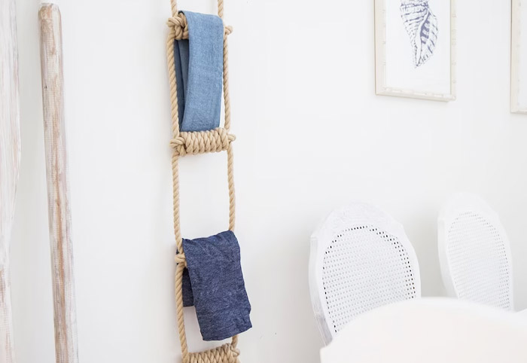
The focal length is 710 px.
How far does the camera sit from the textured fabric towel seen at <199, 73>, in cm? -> 277.8
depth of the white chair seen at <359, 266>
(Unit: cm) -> 303.5
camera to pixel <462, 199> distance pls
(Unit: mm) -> 3585
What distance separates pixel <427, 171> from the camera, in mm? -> 3779
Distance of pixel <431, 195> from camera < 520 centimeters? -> yep
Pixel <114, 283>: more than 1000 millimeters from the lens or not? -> yep
